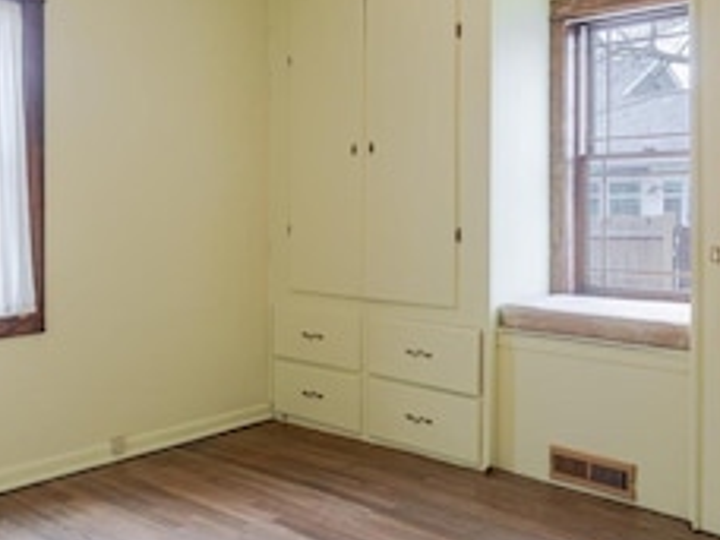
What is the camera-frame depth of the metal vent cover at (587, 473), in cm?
321.9
